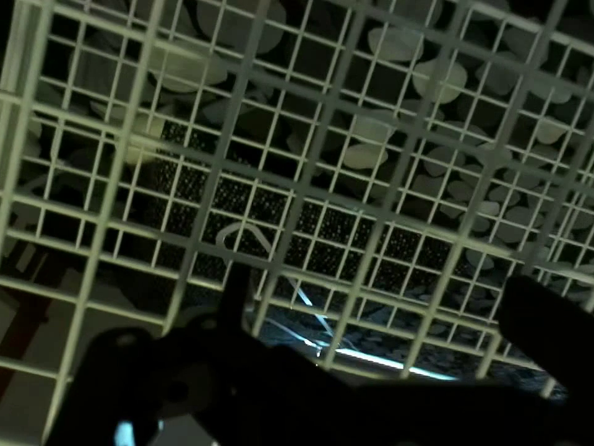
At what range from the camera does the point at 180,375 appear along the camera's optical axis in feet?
0.369

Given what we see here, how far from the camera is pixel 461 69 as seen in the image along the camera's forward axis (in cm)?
38.7

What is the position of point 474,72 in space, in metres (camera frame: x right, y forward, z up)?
(0.150, 0.385, 0.126)

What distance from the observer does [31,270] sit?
3.644 ft

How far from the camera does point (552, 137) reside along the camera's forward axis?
41.4cm

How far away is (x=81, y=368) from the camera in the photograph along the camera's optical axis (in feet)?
0.314

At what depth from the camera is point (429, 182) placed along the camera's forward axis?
0.465 meters

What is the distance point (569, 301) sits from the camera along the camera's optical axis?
0.420 ft

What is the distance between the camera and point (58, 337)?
1.195 metres

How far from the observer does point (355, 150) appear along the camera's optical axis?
1.494ft

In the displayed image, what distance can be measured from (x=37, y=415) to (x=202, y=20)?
43.59 inches

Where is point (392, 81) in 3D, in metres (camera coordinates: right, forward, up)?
(0.085, 0.405, 0.125)

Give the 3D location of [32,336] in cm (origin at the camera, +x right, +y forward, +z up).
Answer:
(-67.4, 114.6, -28.8)
